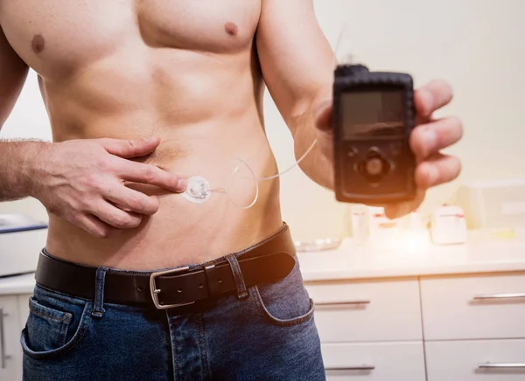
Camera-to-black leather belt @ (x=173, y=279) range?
36.8 inches
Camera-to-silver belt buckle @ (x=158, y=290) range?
36.8 inches
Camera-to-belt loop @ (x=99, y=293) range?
37.2 inches
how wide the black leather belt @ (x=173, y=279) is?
1.7 inches
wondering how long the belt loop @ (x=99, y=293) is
2.3 inches
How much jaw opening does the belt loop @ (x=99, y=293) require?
0.4 inches
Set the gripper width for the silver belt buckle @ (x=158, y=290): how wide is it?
1.8 inches
